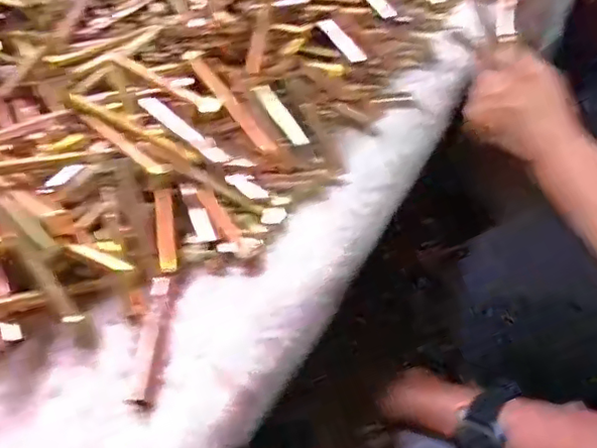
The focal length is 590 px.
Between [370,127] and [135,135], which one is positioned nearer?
[135,135]

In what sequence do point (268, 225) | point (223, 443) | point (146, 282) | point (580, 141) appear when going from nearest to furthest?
point (223, 443) < point (146, 282) < point (268, 225) < point (580, 141)

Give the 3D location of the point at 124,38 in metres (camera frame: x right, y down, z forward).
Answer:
(-0.142, -0.151, 0.474)

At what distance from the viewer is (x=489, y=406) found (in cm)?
42.1

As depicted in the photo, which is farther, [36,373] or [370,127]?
[370,127]

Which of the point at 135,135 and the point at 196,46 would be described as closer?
the point at 135,135

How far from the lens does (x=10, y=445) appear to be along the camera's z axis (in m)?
0.317

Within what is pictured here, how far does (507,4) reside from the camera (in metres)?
0.542

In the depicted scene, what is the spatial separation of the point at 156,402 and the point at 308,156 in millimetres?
209

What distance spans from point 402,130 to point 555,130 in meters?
0.118

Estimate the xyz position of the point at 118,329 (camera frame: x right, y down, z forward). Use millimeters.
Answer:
(-111, 65, 358)

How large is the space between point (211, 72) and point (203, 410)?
24.8cm

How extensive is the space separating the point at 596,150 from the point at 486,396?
7.96 inches

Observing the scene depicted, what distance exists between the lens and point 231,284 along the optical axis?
0.386 meters

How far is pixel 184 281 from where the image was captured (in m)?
0.381

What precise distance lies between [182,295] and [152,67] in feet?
0.618

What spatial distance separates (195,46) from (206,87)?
3.8 cm

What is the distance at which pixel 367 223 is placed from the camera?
442mm

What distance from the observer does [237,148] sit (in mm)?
447

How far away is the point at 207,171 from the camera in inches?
16.15

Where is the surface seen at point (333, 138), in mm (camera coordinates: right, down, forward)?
(28, -68, 474)

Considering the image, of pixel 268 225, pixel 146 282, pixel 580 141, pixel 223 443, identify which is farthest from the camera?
pixel 580 141

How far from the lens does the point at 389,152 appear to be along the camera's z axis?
487 millimetres
